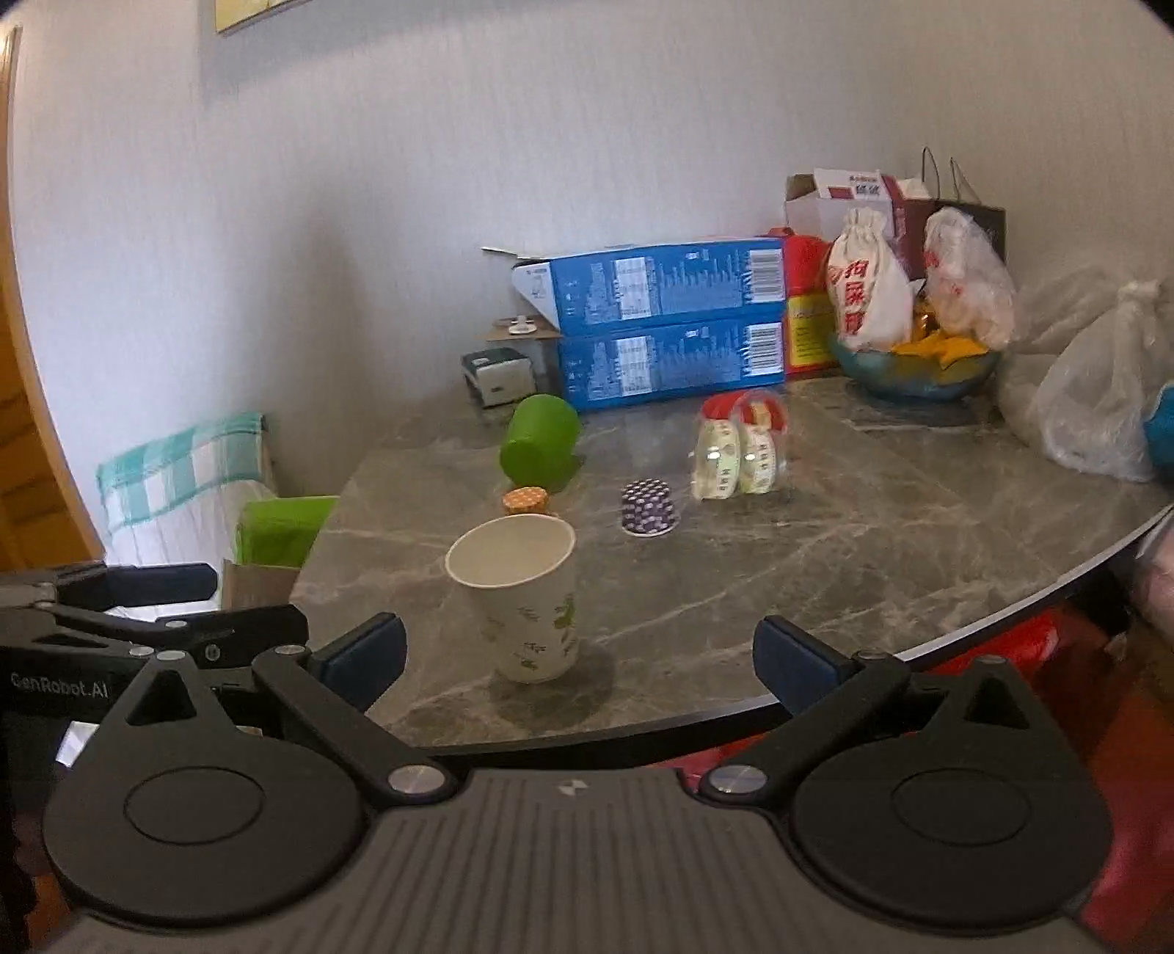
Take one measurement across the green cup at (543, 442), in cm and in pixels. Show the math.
True size ≈ 7.0 cm
Edge pixels: (505, 436), (574, 447)
Apparent size = sqrt((574 - 505)^2 + (447 - 436)^2) = 70 px
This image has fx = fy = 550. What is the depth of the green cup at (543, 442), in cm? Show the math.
Depth = focal length * true size / apparent size = 550 * 7.0 / 70 = 55.0 cm
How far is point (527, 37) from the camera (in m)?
0.687
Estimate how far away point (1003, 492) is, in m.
0.381
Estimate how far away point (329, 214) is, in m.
0.777
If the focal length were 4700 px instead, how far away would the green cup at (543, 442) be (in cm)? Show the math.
Depth = focal length * true size / apparent size = 4700 * 7.0 / 70 = 470.0 cm
